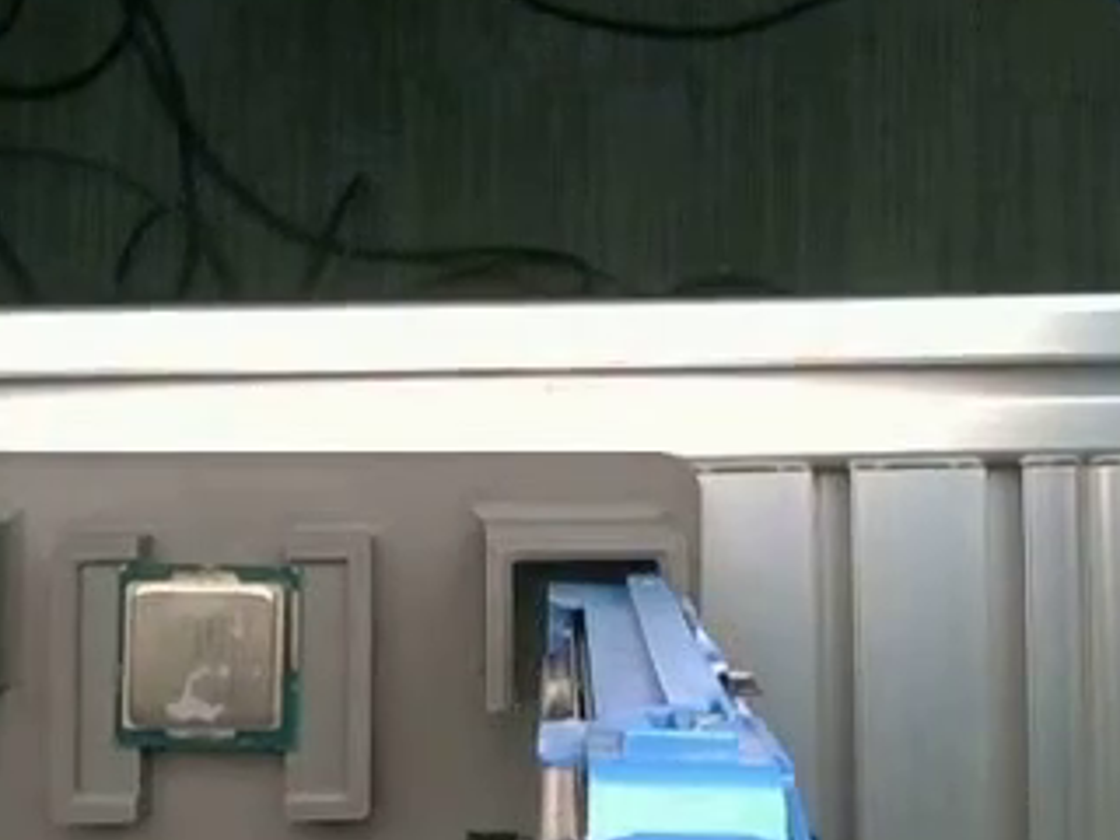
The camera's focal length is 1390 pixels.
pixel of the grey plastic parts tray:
column 400, row 516
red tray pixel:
can't see any red tray
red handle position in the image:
red handle not found
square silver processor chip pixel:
column 211, row 659
